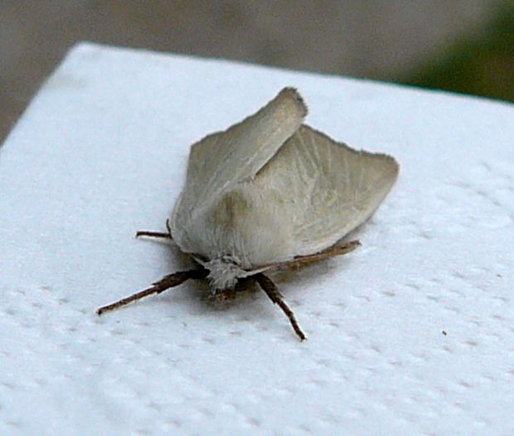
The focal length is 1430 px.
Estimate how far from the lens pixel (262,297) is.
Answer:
It's about 8.8 cm away.
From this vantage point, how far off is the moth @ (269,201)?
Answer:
8.9 cm from the camera.
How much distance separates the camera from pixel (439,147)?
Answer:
Approximately 10.1 cm.
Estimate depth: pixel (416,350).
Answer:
8.3 cm.
